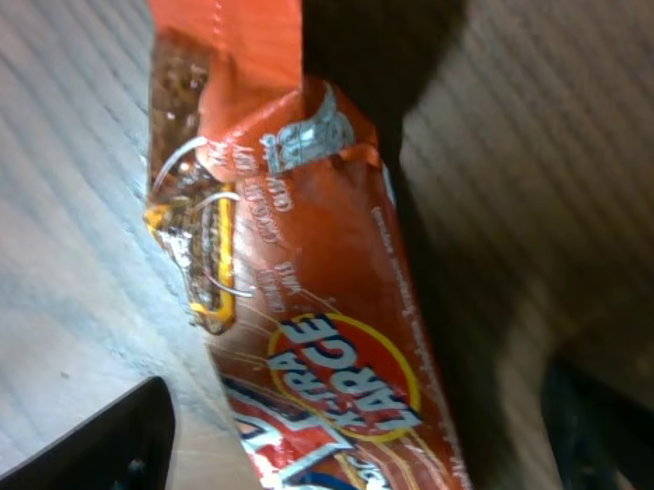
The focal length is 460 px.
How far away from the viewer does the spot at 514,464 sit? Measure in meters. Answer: Approximately 0.108 m.
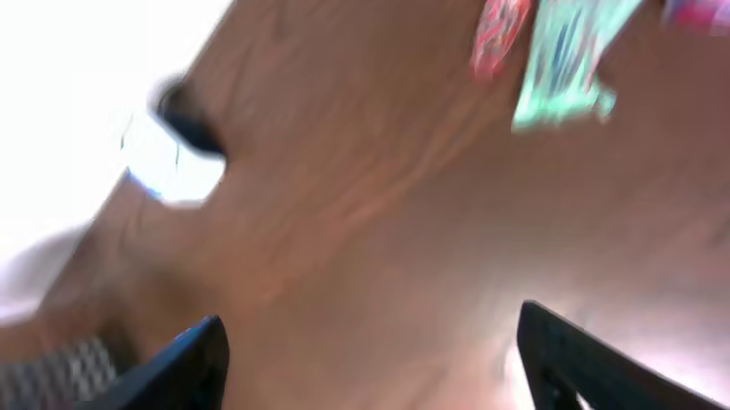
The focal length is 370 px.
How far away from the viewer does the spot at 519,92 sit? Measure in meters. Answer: Approximately 0.338 m.
